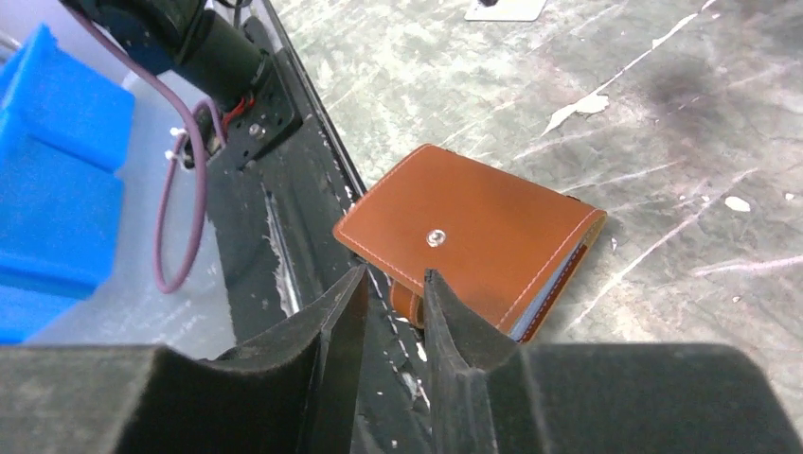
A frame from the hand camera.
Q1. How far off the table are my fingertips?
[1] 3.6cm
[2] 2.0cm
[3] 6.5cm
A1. [3]

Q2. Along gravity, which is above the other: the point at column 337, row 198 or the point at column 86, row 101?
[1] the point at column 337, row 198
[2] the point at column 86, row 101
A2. [2]

